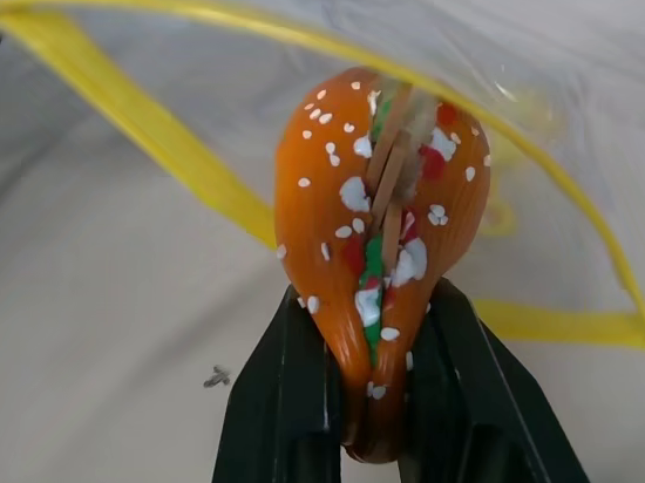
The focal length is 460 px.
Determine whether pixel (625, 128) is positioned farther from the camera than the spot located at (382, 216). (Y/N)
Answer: Y
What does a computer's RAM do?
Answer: It temporarily holds the data and programs that the computer is currently using.
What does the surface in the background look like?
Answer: It is a plain, pale whitish-grey surface with soft shadows across it.
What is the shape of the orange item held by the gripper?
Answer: Like a teardrop, narrowing where it is gripped
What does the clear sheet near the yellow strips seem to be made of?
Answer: It seems to be made of thin, see-through plastic.
